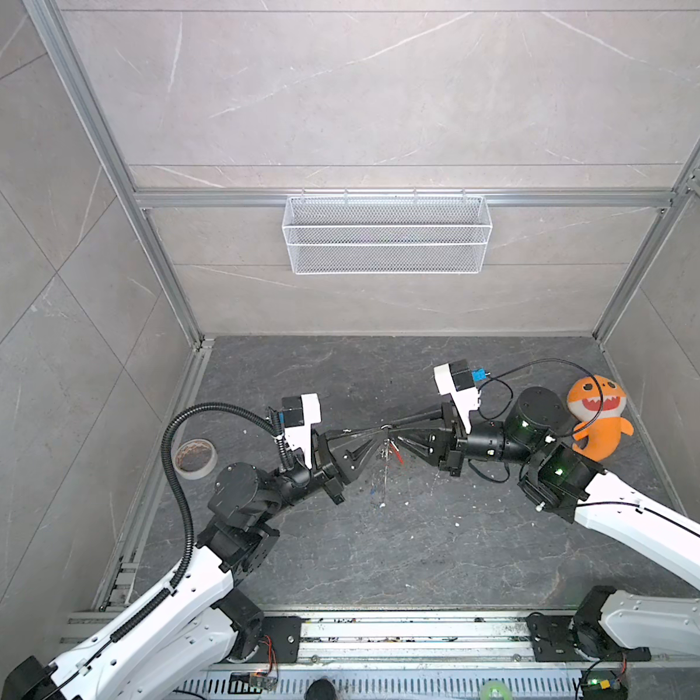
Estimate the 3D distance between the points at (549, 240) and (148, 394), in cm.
104.1
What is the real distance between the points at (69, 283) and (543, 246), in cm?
101.0
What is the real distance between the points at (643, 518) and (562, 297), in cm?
80.3
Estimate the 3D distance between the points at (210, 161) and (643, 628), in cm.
110.0
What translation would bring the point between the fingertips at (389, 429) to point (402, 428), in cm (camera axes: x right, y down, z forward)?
1.8, -0.4, -1.8
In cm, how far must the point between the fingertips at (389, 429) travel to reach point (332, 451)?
9.0
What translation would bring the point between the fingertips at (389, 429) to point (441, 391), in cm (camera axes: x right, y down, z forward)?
6.6, -5.5, -4.8
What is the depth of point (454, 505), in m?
0.917
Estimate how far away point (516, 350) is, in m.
1.199
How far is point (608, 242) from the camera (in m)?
1.036
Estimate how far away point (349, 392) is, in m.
1.101
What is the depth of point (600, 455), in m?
0.955
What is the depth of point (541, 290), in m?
1.146
